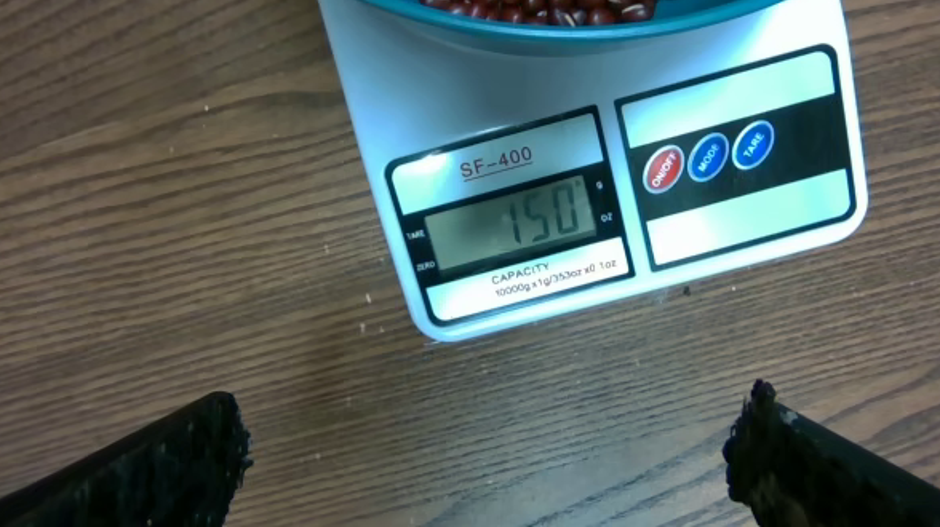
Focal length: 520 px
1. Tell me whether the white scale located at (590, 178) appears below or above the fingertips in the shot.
The white scale located at (590, 178) appears above the fingertips in the shot.
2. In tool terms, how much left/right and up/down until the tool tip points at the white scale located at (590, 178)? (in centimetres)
Approximately 2.9 cm to the right and 1.8 cm up.
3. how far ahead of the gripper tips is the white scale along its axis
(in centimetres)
The white scale: 8.4 cm.
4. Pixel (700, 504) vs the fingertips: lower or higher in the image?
Pixel (700, 504) is lower in the image.
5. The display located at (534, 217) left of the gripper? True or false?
False
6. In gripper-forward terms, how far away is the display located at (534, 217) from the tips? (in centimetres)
Still 8.0 cm.
